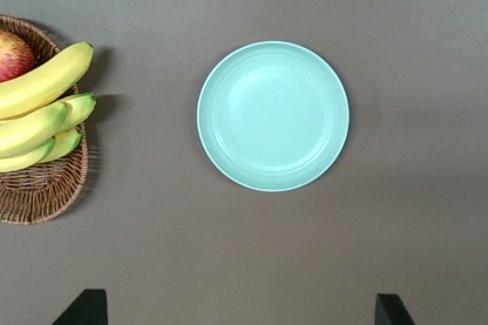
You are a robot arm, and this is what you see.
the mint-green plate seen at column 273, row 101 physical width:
19.9 cm
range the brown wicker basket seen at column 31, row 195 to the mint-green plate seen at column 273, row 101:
36.7 cm
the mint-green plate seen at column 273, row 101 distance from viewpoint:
61.2 cm
